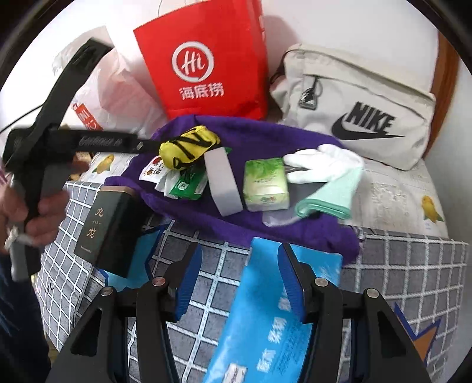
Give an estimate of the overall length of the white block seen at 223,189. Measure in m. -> 0.09 m
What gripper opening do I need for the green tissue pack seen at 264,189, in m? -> 0.06 m
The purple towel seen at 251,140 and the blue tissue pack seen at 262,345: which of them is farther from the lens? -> the purple towel
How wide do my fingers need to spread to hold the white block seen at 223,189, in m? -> 0.03 m
